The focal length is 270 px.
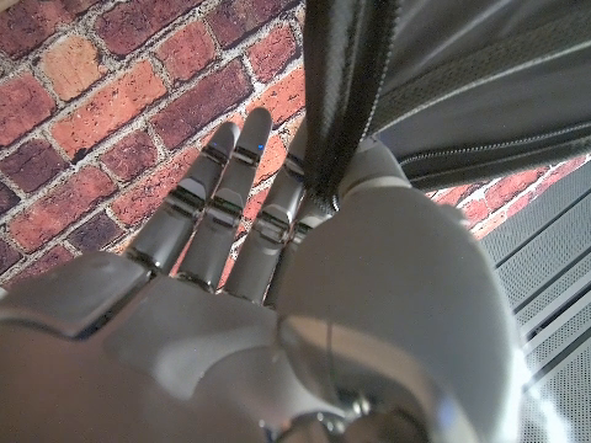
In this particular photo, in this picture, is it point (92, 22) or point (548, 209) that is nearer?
point (92, 22)

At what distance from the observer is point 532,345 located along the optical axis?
1.29 m

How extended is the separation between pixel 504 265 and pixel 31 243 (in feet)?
5.81

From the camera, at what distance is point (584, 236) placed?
58.75 inches

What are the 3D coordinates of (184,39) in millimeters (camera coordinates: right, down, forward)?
(-180, -268, 426)

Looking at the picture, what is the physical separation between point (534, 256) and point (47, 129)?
73.84 inches

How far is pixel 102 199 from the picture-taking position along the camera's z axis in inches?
17.81

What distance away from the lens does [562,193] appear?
1585 mm

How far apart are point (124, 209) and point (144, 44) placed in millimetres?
257

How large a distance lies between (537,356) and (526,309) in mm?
179

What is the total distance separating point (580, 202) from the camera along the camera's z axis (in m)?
1.56

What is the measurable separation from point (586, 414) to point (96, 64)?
190.0cm

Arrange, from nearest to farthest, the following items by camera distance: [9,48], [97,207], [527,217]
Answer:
[9,48], [97,207], [527,217]

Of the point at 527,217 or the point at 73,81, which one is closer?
the point at 73,81

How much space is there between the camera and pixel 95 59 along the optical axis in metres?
0.39

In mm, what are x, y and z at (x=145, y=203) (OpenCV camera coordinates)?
(-284, -31, 486)

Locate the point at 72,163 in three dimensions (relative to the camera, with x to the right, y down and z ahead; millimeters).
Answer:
(-373, -90, 414)

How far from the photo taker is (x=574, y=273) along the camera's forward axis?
4.667ft

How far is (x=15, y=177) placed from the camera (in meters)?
0.39

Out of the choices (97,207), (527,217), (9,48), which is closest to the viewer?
(9,48)

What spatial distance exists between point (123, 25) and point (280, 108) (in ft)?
0.89

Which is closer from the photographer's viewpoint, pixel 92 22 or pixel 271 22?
pixel 92 22

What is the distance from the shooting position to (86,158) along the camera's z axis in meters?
0.42
